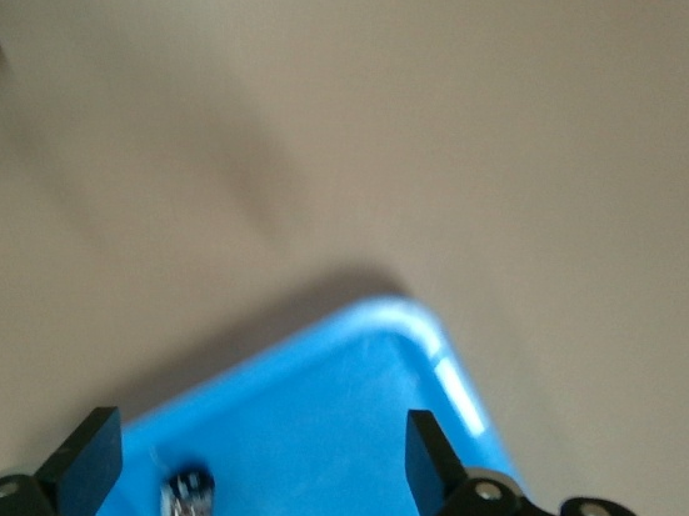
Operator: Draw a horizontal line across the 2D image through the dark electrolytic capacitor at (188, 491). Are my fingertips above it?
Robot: Yes
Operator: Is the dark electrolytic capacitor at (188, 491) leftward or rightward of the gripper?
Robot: Left
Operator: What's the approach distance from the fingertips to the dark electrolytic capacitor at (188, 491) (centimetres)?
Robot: 10.4cm
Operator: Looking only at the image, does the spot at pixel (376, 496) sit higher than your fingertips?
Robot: No
